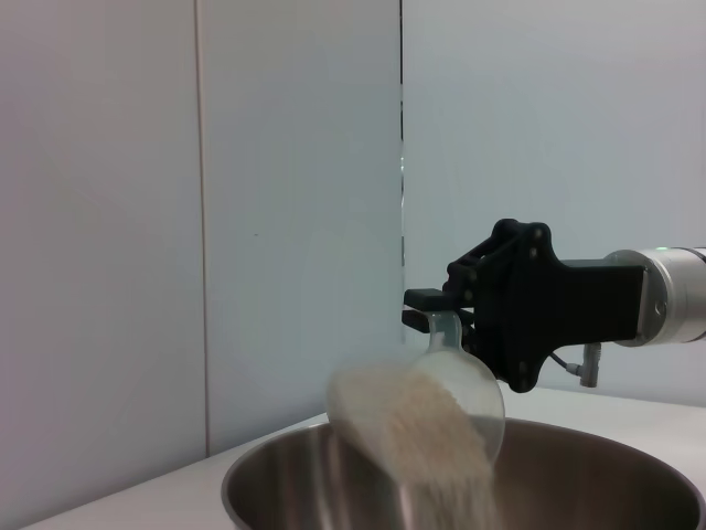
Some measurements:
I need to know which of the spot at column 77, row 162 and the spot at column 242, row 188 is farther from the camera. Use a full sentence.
Of the two, the spot at column 77, row 162 and the spot at column 242, row 188, the farther is the spot at column 242, row 188.
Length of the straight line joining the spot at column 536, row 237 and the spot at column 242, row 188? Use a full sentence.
The spot at column 536, row 237 and the spot at column 242, row 188 sit about 0.388 m from each other.
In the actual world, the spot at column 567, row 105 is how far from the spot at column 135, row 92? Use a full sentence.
The distance from the spot at column 567, row 105 to the spot at column 135, row 92 is 0.519 m.
